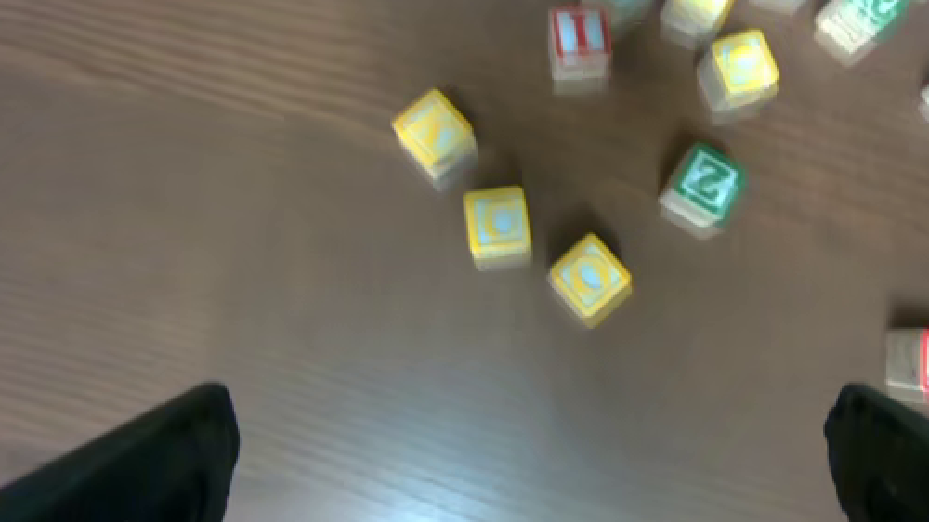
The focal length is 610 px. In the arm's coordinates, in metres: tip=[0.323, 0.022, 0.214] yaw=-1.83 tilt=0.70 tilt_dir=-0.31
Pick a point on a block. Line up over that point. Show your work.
Block: at (589, 277)
Going straight down, the gripper lands at: (506, 375)
Error right in the picture ~ 0.038 m
Error up in the picture ~ 0.046 m
Picture right, in the arm's axes = (cos(yaw), sin(yaw)) = (cos(-1.83), sin(-1.83)) = (-0.256, -0.967)
Picture up, in the arm's axes = (-sin(yaw), cos(yaw)) = (0.967, -0.256)
Move = error right * picture right + error up * picture up = 0.038 * (-0.256, -0.967) + 0.046 * (0.967, -0.256) = (0.035, -0.049) m
Target = tip + move = (0.323, 0.022) + (0.035, -0.049) = (0.358, -0.027) m
Length of the move = sqrt(0.035**2 + (-0.049)**2) = 0.060 m
Already lined up (within 0.02 m)? 0.060 >= 0.02, so no
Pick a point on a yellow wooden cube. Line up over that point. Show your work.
Yellow wooden cube: at (433, 130)
Going straight down, the gripper lands at: (506, 375)
Error right in the picture ~ -0.039 m
Error up in the picture ~ 0.120 m
Picture right, in the arm's axes = (cos(yaw), sin(yaw)) = (cos(-1.83), sin(-1.83)) = (-0.256, -0.967)
Picture up, in the arm's axes = (-sin(yaw), cos(yaw)) = (0.967, -0.256)
Move = error right * picture right + error up * picture up = -0.039 * (-0.256, -0.967) + 0.120 * (0.967, -0.256) = (0.126, 0.007) m
Target = tip + move = (0.323, 0.022) + (0.126, 0.007) = (0.449, 0.029) m
Length of the move = sqrt(0.126**2 + 0.007**2) = 0.126 m
Already lined up (within 0.02 m)? 0.126 >= 0.02, so no
